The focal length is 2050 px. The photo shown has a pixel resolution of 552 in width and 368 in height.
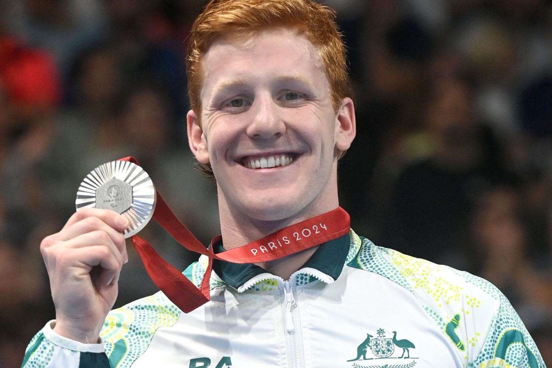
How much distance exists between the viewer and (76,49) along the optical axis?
572 inches

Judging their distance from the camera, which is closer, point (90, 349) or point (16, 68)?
point (90, 349)

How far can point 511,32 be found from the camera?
48.2 feet

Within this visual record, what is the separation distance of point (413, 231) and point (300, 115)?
268 inches

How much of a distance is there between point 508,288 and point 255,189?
253 inches

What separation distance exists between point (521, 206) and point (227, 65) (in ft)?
23.9

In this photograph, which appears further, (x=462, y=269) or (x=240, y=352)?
(x=462, y=269)

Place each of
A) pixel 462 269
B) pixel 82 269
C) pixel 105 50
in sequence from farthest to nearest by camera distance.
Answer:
1. pixel 105 50
2. pixel 462 269
3. pixel 82 269

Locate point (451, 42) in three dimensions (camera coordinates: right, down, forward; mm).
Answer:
(1239, -1003, 14539)

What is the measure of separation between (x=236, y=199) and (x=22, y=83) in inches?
347

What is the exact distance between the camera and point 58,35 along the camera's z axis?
14.6m

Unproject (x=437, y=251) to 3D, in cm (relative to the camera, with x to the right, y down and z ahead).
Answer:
(93, 39, 1177)

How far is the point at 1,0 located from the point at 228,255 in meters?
9.54

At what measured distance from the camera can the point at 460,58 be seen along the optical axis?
14233mm

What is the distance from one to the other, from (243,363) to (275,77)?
2.34 feet

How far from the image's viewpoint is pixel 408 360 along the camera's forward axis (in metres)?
4.98

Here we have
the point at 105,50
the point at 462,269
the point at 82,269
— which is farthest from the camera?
the point at 105,50

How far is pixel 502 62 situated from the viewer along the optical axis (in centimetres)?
1444

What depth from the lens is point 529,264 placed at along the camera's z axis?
11904 millimetres

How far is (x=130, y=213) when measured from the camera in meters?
4.77

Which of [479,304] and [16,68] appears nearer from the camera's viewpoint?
[479,304]

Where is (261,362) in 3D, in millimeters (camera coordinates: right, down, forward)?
(-35, 435, 4987)

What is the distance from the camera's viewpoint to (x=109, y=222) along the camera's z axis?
4.61m
